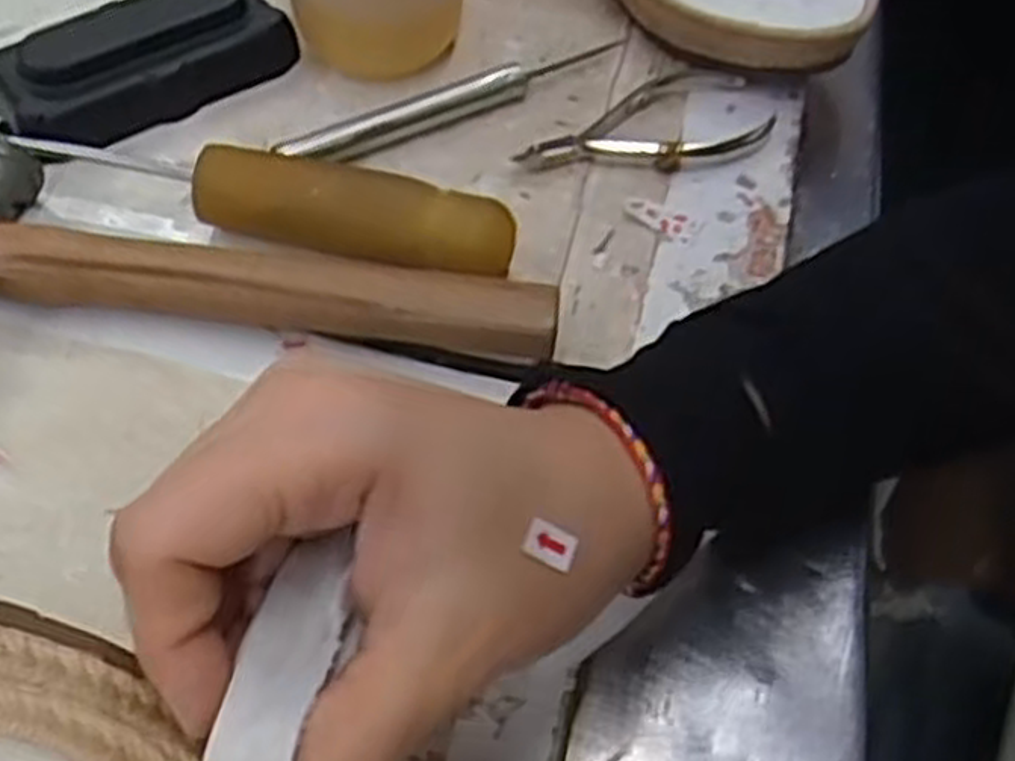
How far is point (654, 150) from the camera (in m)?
0.403
